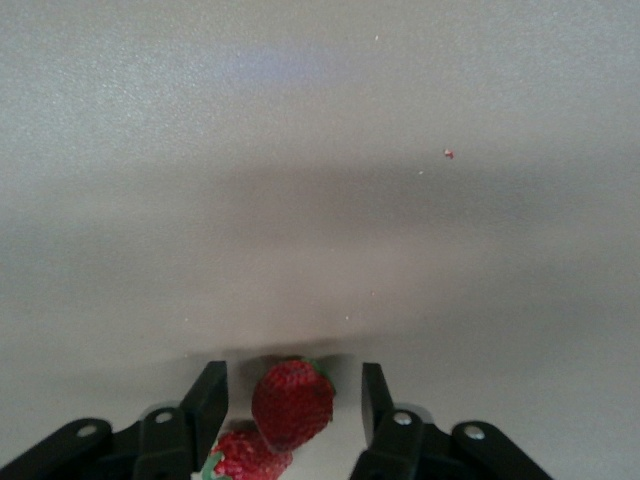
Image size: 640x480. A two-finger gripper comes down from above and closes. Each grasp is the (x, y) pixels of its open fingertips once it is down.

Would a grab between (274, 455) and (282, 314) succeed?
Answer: No

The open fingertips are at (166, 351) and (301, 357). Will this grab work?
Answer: No

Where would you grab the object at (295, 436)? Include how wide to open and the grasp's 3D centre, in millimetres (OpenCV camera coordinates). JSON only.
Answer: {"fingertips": [[228, 388], [358, 389]], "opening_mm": 54, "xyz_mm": [-12, 62, 162]}

